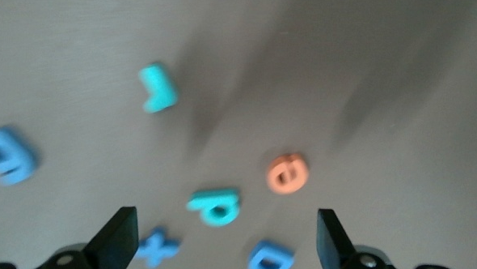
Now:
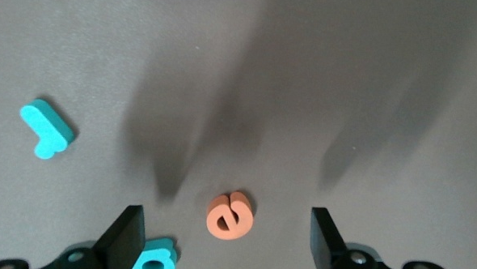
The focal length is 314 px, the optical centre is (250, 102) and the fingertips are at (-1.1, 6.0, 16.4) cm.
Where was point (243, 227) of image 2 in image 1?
[298, 182]
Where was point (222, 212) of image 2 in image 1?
[283, 169]
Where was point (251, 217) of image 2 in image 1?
[306, 174]
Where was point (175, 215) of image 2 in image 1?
[242, 169]
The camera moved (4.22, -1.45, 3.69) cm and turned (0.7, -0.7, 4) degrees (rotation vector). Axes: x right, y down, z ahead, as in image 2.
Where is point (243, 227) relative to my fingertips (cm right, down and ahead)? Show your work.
In image 1: (298, 182)
Lens distortion: small
Corrected for the turn = (298, 182) rotated by (-0.7, 0.7, -4) degrees = (308, 183)
Shift in x = 308 - 243 = 65 px
Pixels from centre = 308 - 250 = 58 px
Depth = (focal length * move right - pixels from centre * move ahead) / shift = (314 * 4.22 - 58 * 3.69) / 65 = (1325.08 - 214.02) / 65 = 1111.06 / 65 = 17.1 cm
Right of the camera = (x - centre x) * depth / focal length = (243 - 250) * 17.1 / 314 = -0.4 cm
Down from the camera = (y - centre y) * depth / focal length = (227 - 102) * 17.1 / 314 = 6.8 cm
From the fingertips = (right, down, depth) - fingertips = (-0.4, 6.8, 17.1) - (-1.1, 6.0, 16.4) = (0.7, 0.8, 0.7) cm
If I closed now, would that point be between the fingertips? maybe
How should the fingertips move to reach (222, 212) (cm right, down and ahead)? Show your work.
In image 1: (283, 169)
Lens distortion: small
Corrected for the turn = (283, 169) rotated by (-0.7, 0.7, -4) degrees = (292, 171)
Shift in x = 292 - 222 = 70 px
Pixels from centre = 292 - 250 = 42 px
Depth = (focal length * move right - pixels from centre * move ahead) / shift = (314 * 4.22 - 42 * 3.69) / 70 = (1325.08 - 154.98) / 70 = 1170.1 / 70 = 16.7 cm
Right of the camera = (x - centre x) * depth / focal length = (222 - 250) * 16.7 / 314 = -1.5 cm
Down from the camera = (y - centre y) * depth / focal length = (212 - 102) * 16.7 / 314 = 5.9 cm
From the fingertips = (right, down, depth) - fingertips = (-1.5, 5.9, 16.7) - (-1.1, 6.0, 16.4) = (-0.4, -0.1, 0.3) cm
If I closed now, would that point be between the fingertips? maybe
